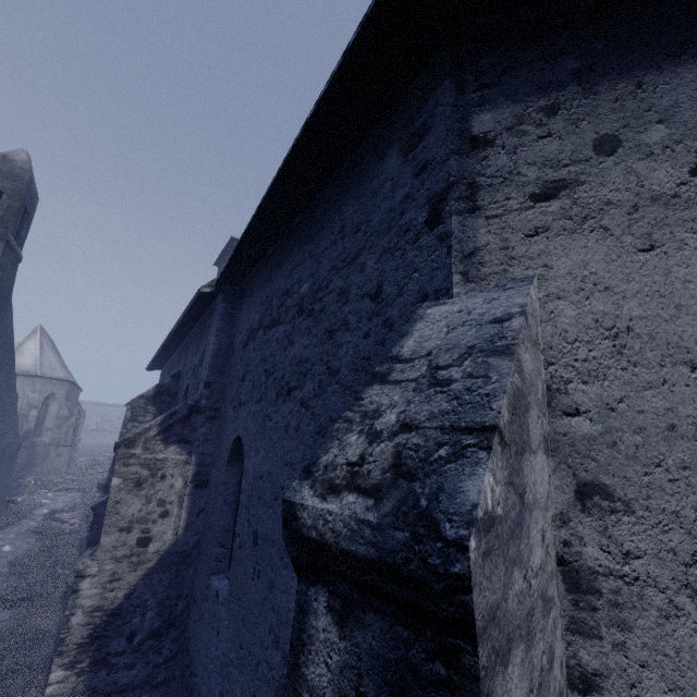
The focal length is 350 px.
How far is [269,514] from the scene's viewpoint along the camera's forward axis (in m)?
3.93

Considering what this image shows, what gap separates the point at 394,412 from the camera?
1391mm

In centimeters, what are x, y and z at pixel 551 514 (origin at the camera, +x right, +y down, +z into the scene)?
(92, 75, 158)

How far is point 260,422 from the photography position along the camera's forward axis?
15.6 feet

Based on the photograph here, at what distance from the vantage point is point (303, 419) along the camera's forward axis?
3.66 meters

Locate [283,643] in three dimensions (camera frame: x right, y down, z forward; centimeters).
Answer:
(-58, 265, 313)

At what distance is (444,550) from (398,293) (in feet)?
6.76

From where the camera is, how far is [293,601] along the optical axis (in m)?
3.19

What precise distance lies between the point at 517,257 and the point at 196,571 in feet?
23.0

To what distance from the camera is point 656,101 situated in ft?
6.92

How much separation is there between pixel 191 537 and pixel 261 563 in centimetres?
324

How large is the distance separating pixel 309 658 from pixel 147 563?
6.44m

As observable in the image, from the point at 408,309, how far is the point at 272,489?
2.72 m

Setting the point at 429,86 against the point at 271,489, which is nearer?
the point at 429,86

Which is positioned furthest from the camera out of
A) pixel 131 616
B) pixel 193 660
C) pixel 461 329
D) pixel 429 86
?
pixel 131 616

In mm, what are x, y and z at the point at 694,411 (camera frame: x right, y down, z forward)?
(1657, 300, 1670)

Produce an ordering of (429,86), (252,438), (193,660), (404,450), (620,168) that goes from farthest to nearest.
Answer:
(193,660), (252,438), (429,86), (620,168), (404,450)

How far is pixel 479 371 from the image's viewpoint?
1.37 m

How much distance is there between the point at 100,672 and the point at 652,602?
7492 millimetres

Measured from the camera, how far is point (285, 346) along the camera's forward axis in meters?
4.50

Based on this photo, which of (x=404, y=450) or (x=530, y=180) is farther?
(x=530, y=180)

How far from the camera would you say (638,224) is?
196 cm

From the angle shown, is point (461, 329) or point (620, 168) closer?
point (461, 329)
